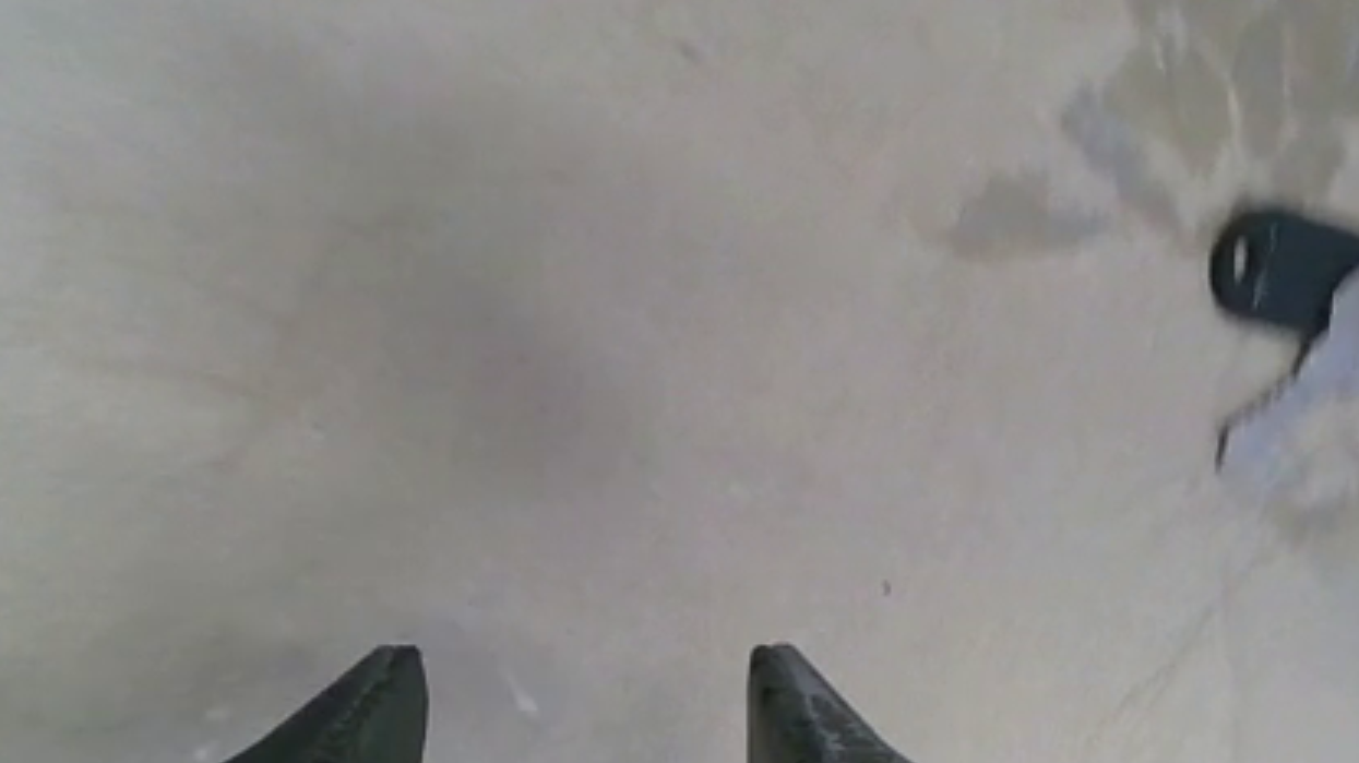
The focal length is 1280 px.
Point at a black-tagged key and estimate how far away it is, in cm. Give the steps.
Location: (1275, 270)
Edges: (1274, 326), (1309, 220)
Size in pixels = sqrt((1309 - 1274)^2 + (326 - 220)^2) = 112 px
Actual size ≈ 2.0 cm
Distance from the camera = focal length * actual size / size in pixels = 1280 * 2.0 / 112 = 22.9 cm
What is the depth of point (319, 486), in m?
0.163
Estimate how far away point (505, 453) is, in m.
0.174
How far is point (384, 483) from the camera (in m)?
0.167
